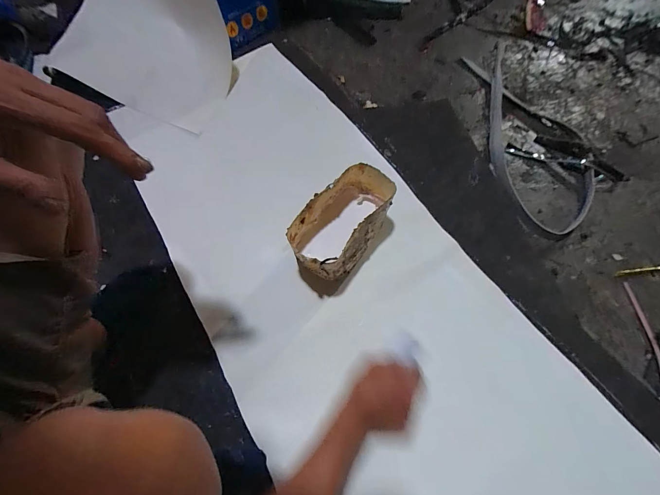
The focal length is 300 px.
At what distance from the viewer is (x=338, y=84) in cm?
82.3

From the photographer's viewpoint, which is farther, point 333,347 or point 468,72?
point 468,72

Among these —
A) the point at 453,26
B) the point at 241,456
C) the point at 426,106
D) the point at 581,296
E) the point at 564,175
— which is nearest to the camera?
the point at 241,456

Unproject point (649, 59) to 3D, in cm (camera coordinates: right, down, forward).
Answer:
(86.6, -50.9, 82.4)

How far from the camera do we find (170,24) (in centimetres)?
89.5

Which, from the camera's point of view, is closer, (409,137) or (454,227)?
(454,227)

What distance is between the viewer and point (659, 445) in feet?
1.376

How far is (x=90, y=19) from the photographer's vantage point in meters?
0.958

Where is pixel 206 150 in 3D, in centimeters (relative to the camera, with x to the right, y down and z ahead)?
(-30.5, -24.0, 75.4)

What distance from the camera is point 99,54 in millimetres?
1025

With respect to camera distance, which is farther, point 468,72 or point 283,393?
point 468,72

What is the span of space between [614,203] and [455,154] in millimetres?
337

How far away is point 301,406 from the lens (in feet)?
1.589

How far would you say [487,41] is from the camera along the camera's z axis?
2.858 ft

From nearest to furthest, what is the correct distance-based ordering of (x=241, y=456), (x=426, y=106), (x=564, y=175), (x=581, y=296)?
(x=241, y=456) → (x=581, y=296) → (x=564, y=175) → (x=426, y=106)

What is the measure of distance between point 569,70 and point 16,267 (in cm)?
120.2

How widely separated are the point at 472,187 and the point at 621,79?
588 mm

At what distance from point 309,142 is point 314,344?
490 millimetres

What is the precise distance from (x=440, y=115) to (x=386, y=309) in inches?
20.94

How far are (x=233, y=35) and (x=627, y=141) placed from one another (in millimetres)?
1015

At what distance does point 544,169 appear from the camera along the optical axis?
2.273ft

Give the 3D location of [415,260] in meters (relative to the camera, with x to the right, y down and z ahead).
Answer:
(0.163, 0.025, 0.577)

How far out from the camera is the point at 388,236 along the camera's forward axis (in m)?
0.604
